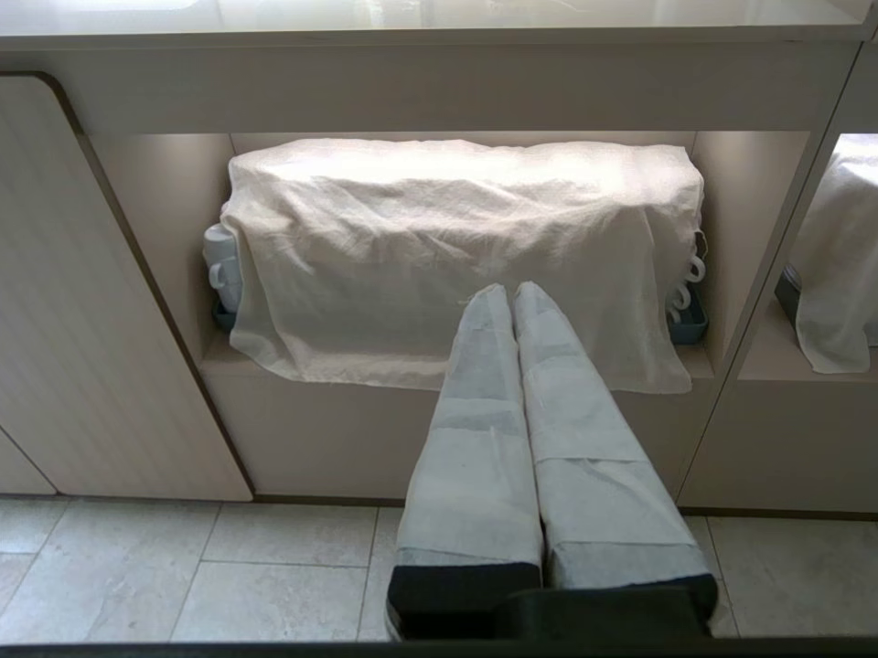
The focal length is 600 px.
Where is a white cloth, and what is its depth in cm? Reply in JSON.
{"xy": [383, 225], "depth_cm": 90.7}
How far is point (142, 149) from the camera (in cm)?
76.4
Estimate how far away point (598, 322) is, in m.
0.895
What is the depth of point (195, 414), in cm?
100.3
